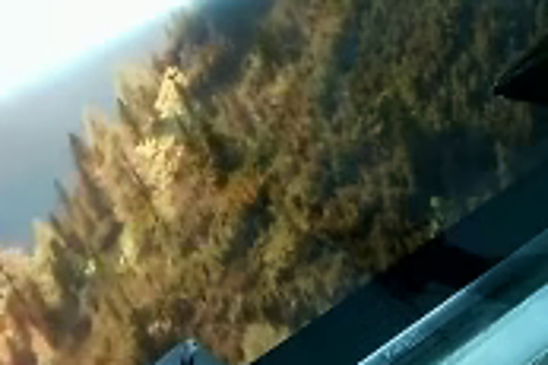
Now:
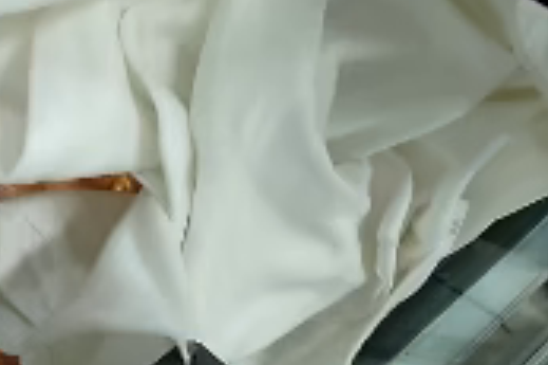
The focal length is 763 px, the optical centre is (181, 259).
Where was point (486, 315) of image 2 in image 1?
[530, 340]
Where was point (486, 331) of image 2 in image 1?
[534, 356]
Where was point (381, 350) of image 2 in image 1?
[422, 358]
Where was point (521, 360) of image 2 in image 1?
out of view
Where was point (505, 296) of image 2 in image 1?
out of view
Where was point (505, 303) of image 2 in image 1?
out of view
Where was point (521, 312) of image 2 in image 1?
out of view
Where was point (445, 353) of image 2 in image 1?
out of view
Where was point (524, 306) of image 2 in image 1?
out of view
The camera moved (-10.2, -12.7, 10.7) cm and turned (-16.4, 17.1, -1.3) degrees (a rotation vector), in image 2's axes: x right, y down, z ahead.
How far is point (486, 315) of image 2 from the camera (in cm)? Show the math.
Match in image 1: (530, 340)
Lens distortion: small
With the camera's turn undone = (530, 340) rotated by (16.4, -17.1, 1.3) degrees = (283, 125)
Parallax in x = 283 - 486 = -203 px
Pixels from centre = 283 - 181 = 102 px
Depth = (focal length × move right - pixels from centre × move ahead) / parallax = (763 × (-10.2) - 102 × 10.7) / (-203) = (-7782.6 - 1091.4) / (-203) = -8874 / (-203) = 43.7 cm
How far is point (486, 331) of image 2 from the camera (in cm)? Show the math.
Match in image 1: (534, 356)
Lens distortion: small
With the camera's turn undone = (534, 356) rotated by (16.4, -17.1, 1.3) degrees = (284, 140)
Parallax in x = 284 - 486 = -202 px
Pixels from centre = 284 - 181 = 103 px
Depth = (focal length × move right - pixels from centre × move ahead) / parallax = (763 × (-10.2) - 103 × 10.7) / (-202) = (-7782.6 - 1102.1) / (-202) = -8884.7 / (-202) = 44.0 cm
